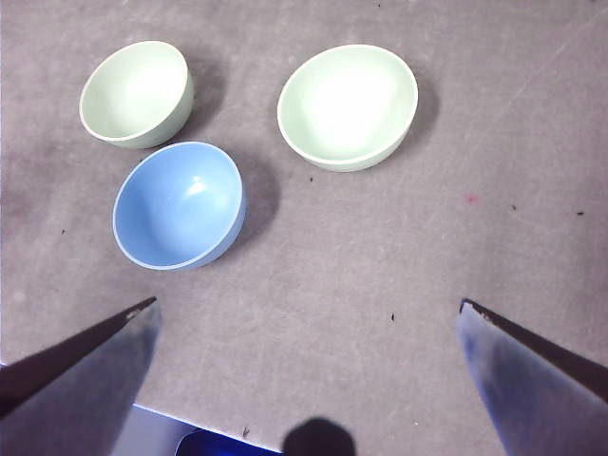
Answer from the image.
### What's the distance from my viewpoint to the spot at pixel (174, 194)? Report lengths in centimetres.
About 47.2 centimetres

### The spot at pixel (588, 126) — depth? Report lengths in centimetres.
About 40.1 centimetres

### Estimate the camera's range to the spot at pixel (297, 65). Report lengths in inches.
About 20.2 inches

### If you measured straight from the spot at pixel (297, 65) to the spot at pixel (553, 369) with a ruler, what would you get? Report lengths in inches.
About 19.0 inches

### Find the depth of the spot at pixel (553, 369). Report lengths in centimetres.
About 9.0 centimetres

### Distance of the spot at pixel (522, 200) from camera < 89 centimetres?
Yes

